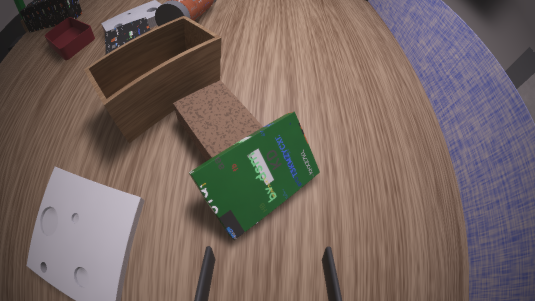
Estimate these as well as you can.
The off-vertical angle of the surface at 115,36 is 90°.
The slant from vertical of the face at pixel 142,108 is 0°.
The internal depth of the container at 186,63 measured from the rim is 6.9 centimetres.
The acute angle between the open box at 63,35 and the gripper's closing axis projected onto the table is 32°.
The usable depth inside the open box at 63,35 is 3.0 centimetres.
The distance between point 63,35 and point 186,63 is 44.7 centimetres.
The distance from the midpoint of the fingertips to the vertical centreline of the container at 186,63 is 23.6 centimetres.
